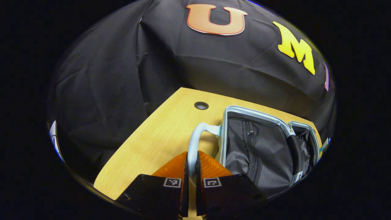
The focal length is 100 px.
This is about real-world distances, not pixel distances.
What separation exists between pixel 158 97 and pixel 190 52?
34.3cm

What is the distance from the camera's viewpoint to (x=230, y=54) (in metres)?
0.32

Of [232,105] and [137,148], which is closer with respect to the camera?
[137,148]

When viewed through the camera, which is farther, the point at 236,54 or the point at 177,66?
the point at 177,66

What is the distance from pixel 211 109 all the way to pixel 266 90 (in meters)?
0.30

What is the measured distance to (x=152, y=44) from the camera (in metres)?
0.34

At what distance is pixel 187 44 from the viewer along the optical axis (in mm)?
340

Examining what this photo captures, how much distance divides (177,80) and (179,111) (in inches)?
9.85

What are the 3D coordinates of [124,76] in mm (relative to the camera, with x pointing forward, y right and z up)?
(371, -363, 203)

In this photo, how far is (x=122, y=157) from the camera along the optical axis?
143 mm

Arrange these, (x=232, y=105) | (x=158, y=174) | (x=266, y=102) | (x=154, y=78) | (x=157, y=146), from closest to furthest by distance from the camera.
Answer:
(x=158, y=174), (x=157, y=146), (x=232, y=105), (x=266, y=102), (x=154, y=78)

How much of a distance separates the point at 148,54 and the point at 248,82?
518mm

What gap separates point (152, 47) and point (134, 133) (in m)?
0.46

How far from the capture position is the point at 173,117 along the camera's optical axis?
286mm

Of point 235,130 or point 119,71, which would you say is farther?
point 119,71

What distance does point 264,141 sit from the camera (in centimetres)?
19.2

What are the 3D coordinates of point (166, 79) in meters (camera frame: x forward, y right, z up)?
(0.481, -0.158, 0.196)

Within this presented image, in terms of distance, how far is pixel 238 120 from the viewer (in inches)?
9.64

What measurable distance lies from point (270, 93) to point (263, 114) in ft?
0.79

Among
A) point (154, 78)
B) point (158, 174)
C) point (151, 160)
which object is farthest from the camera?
point (154, 78)

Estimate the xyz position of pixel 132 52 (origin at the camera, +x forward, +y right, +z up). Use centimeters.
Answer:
(33.4, -32.3, 34.3)

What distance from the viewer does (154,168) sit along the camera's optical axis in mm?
146

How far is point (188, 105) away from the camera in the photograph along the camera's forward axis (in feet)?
1.16
